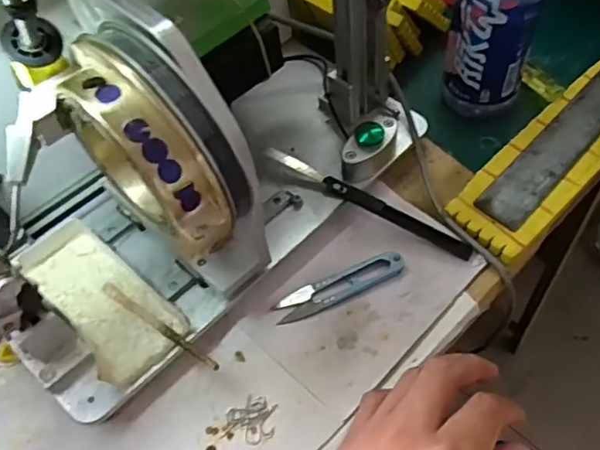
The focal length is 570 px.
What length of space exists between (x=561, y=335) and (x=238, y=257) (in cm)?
91.4

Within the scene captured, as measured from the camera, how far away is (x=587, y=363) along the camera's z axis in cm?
104.9

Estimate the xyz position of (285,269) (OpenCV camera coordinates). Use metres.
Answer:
(-0.010, 0.034, 0.434)

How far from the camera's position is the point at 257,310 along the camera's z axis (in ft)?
1.361

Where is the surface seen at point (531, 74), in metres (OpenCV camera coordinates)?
(0.218, -0.142, 0.518)

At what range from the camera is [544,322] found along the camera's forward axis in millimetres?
1101

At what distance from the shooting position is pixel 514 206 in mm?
432

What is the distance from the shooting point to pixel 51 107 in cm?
30.5

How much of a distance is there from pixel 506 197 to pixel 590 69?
185 millimetres

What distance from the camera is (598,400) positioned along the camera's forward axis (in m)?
1.004

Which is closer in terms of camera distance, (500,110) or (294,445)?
(294,445)

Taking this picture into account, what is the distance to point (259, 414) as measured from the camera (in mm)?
377

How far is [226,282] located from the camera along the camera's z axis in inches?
15.30

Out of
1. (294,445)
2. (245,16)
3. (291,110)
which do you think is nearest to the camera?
(294,445)

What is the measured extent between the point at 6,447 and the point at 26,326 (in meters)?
0.091

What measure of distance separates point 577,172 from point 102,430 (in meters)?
0.407

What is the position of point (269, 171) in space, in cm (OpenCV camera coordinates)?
(-2.3, -4.2, 45.8)

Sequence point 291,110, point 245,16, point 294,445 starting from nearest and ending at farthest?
point 294,445 → point 245,16 → point 291,110

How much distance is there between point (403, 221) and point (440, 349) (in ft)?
0.343

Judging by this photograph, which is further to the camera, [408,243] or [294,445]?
[408,243]

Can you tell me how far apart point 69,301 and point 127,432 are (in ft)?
0.329

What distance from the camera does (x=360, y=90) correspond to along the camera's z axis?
46.4cm
